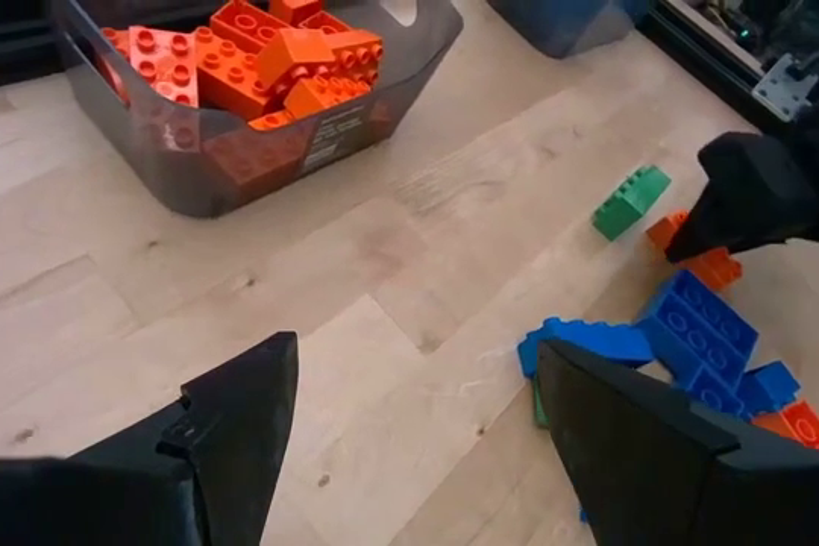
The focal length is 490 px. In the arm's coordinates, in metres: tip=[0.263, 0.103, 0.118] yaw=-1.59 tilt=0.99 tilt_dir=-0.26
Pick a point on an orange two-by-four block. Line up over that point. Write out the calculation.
Orange two-by-four block: at (716, 267)
Going straight down, the gripper lands at: (292, 484)
Offset right in the image ≈ 0.289 m
Offset up in the image ≈ 0.159 m
Image right, in the arm's axes = (cos(yaw), sin(yaw)) = (cos(-1.59), sin(-1.59)) = (-0.019, -1.000)
Image up, in the arm's axes = (-sin(yaw), cos(yaw)) = (1.000, -0.019)
Move = offset right · image right + offset up · image up = 0.289 · (-0.019, -1.000) + 0.159 · (1.000, -0.019) = (0.154, -0.292) m
Goal = tip + move = (0.263, 0.103) + (0.154, -0.292) = (0.417, -0.189) m
Length of the move = √(0.154² + (-0.292)²) = 0.330 m
Lined up already (within 0.02 m)? 0.330 ≥ 0.02, so no
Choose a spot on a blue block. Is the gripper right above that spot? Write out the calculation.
Blue block: at (769, 385)
Going straight down, the gripper lands at: (292, 484)
Offset right in the image ≈ 0.274 m
Offset up in the image ≈ 0.064 m
Image right, in the arm's axes = (cos(yaw), sin(yaw)) = (cos(-1.59), sin(-1.59)) = (-0.019, -1.000)
Image up, in the arm's axes = (-sin(yaw), cos(yaw)) = (1.000, -0.019)
Move = offset right · image right + offset up · image up = 0.274 · (-0.019, -1.000) + 0.064 · (1.000, -0.019) = (0.059, -0.275) m
Goal = tip + move = (0.263, 0.103) + (0.059, -0.275) = (0.322, -0.172) m
Length of the move = √(0.059² + (-0.275)²) = 0.281 m
Lined up (within 0.02 m)? 0.281 ≥ 0.02, so no
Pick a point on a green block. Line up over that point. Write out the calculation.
Green block: at (642, 188)
Going straight down, the gripper lands at: (292, 484)
Offset right in the image ≈ 0.225 m
Offset up in the image ≈ 0.203 m
Image right, in the arm's axes = (cos(yaw), sin(yaw)) = (cos(-1.59), sin(-1.59)) = (-0.019, -1.000)
Image up, in the arm's axes = (-sin(yaw), cos(yaw)) = (1.000, -0.019)
Move = offset right · image right + offset up · image up = 0.225 · (-0.019, -1.000) + 0.203 · (1.000, -0.019) = (0.199, -0.229) m
Goal = tip + move = (0.263, 0.103) + (0.199, -0.229) = (0.462, -0.126) m
Length of the move = √(0.199² + (-0.229)²) = 0.303 m
Lined up already (within 0.02 m)? 0.303 ≥ 0.02, so no
